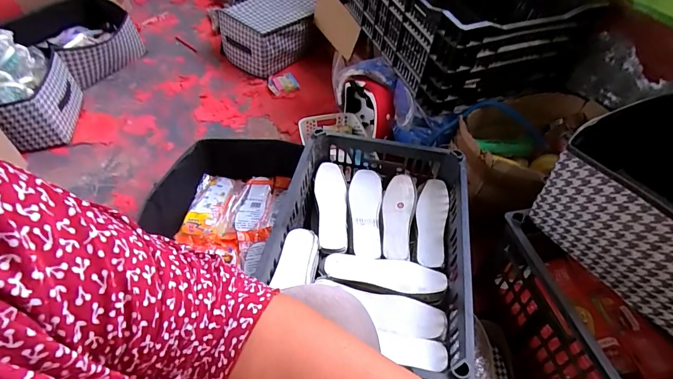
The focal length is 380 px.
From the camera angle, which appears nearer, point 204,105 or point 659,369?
point 659,369

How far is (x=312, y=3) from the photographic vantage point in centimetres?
156.2

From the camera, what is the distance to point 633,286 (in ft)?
1.88

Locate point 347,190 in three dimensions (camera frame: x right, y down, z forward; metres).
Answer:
(0.026, 0.003, 0.861)

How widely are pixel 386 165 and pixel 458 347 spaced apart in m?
0.43

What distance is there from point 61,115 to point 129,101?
26.0 centimetres

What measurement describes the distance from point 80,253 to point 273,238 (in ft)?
1.58

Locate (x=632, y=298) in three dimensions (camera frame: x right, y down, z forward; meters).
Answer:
(0.456, 0.168, 0.583)

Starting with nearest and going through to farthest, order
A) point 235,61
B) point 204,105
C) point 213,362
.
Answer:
1. point 213,362
2. point 204,105
3. point 235,61

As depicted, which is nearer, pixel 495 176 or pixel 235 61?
pixel 495 176

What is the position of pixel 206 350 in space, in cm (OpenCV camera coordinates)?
(-9.8, 12.1, 28.6)

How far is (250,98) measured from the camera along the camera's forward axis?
1487mm

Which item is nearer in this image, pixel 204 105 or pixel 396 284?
pixel 396 284

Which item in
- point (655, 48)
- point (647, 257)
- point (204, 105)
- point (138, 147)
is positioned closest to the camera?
point (647, 257)

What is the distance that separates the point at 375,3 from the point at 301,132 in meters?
0.43

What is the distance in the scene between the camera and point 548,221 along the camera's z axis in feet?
2.17

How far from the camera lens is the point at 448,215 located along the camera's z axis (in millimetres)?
795

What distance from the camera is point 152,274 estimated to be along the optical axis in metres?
0.24

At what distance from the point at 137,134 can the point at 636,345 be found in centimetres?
148.9

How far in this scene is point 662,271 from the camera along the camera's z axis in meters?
0.52

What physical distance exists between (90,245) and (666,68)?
107.6 cm

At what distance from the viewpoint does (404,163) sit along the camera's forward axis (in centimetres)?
87.7

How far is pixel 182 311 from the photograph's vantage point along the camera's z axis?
26.2 cm
